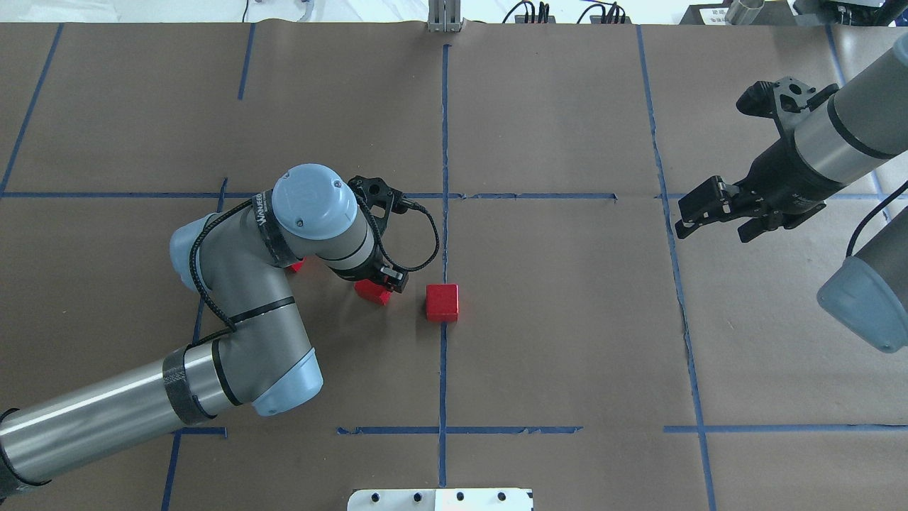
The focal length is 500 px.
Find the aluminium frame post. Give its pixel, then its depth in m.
(444, 15), 0.990 m
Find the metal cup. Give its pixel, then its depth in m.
(741, 12), 1.076 m
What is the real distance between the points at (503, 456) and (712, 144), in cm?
68.6
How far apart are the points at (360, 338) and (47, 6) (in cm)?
114.2
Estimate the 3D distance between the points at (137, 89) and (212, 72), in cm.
14.8
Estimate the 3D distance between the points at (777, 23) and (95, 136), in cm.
139.7
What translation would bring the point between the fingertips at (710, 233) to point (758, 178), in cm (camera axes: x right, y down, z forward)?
-1.0, -5.2, -11.6
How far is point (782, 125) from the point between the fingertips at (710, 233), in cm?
17.6
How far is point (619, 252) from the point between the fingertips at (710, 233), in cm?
23.5
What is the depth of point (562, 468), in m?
0.739
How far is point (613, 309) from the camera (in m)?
0.824
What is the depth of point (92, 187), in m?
0.898
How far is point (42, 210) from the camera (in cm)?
88.0
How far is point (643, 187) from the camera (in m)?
0.903
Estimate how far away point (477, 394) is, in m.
0.776
